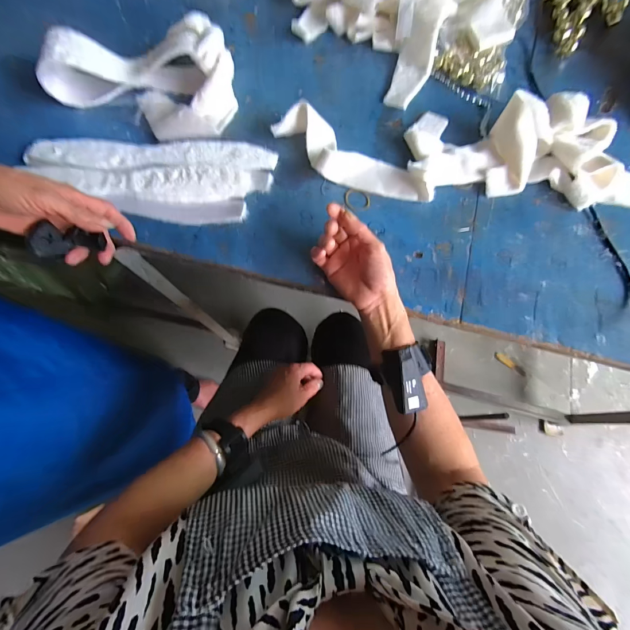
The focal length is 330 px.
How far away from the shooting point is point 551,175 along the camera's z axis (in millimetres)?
451

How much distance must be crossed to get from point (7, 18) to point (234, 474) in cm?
91.5

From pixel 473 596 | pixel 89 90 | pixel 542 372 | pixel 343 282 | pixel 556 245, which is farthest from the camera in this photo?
pixel 542 372

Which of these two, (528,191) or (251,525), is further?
(528,191)

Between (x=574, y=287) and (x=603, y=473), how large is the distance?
0.961 metres

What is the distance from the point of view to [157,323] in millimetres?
1161

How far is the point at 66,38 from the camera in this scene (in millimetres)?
490

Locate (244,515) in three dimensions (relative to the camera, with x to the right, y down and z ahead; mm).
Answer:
(-54, 155, 254)

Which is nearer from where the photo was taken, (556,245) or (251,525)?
(251,525)

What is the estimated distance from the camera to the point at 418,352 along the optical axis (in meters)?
0.375

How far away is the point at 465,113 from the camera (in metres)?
0.511

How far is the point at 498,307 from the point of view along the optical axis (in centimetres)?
41.0

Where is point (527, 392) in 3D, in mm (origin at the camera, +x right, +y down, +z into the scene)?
(695, 252, 1072)

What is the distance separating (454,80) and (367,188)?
0.837ft

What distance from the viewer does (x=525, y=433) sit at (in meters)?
1.033

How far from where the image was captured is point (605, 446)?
1011 millimetres

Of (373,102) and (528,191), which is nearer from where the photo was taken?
(528,191)

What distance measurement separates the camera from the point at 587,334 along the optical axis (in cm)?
39.9

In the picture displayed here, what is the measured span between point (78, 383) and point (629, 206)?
82.5 cm

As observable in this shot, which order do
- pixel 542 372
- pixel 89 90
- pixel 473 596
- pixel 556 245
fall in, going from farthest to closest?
pixel 542 372, pixel 89 90, pixel 556 245, pixel 473 596

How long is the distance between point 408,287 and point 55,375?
0.489 m

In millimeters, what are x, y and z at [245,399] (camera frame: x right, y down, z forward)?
(-99, 121, 469)

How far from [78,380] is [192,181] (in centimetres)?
33.8
